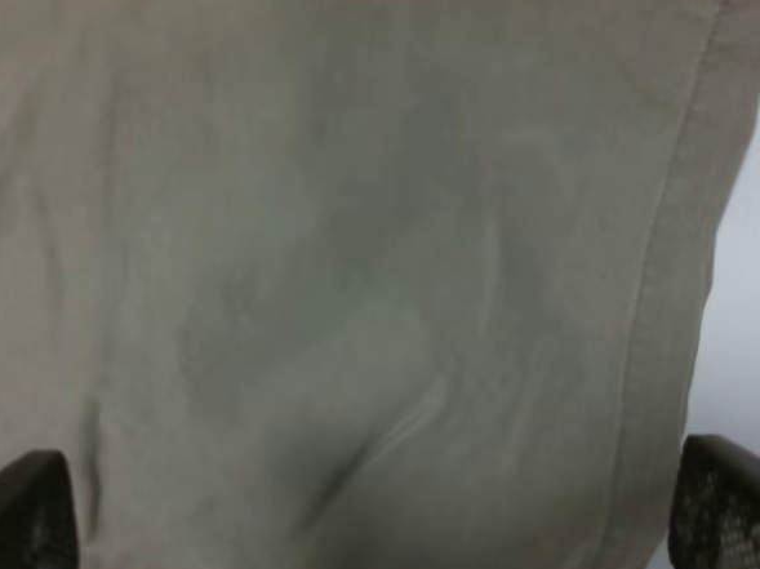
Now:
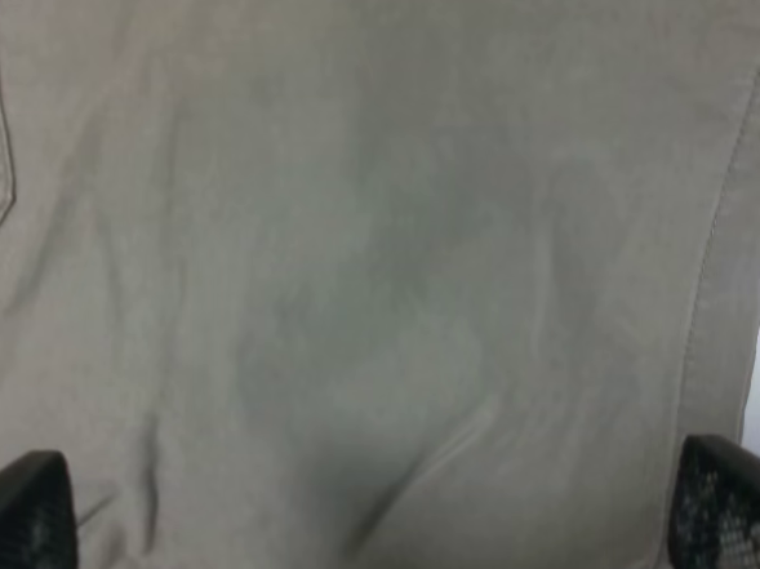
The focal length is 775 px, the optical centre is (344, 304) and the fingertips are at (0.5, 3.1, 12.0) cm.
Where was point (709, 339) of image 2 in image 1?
[654, 325]
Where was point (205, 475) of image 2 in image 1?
[149, 462]
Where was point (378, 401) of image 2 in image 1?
[325, 387]
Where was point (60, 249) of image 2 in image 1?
out of view
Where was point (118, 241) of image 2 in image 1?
[55, 221]
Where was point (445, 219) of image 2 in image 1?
[392, 205]
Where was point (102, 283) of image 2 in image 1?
[39, 264]
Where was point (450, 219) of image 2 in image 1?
[397, 205]
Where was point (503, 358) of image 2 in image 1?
[450, 344]
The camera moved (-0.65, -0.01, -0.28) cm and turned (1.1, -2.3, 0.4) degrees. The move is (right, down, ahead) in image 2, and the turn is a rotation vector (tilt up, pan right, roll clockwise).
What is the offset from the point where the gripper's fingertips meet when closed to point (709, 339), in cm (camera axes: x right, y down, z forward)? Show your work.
In image 1: (654, 325)
Lens distortion: small
Without the rotation = (654, 325) rotated by (-1.1, 2.3, -0.4) degrees = (691, 338)
Parallax in x = 691 - 709 = -18 px
Pixels from centre = 691 - 344 = 347 px
Depth = (focal length × move right - pixels from centre × move ahead) / parallax = (775 × (-0.65) - 347 × (-0.28)) / (-18) = (-503.75 - (-97.16)) / (-18) = -406.59 / (-18) = 22.6 cm
Right of the camera = (x - centre x) × depth / focal length = (709 - 344) × 22.6 / 775 = 10.6 cm
Down from the camera = (y - centre y) × depth / focal length = (339 - 304) × 22.6 / 775 = 1.0 cm
Offset = (right, down, depth) - fingertips = (10.6, 1.0, 22.6) - (0.5, 3.1, 12.0) = (10.1, -2.1, 10.6) cm
Between the fingers? no
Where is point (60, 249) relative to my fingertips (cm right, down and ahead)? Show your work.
In image 1: out of view, so can't triangulate
Depth ≈ 21.8 cm
Right of the camera = (x - centre x) × depth / focal length = (60 - 344) × 21.8 / 775 = -8.0 cm
Down from the camera = (y - centre y) × depth / focal length = (249 - 304) × 21.8 / 775 = -1.5 cm
Offset = (right, down, depth) - fingertips = (-8.0, -1.5, 21.8) - (0.5, 3.1, 12.0) = (-8.5, -4.6, 9.8) cm
Between the fingers? no
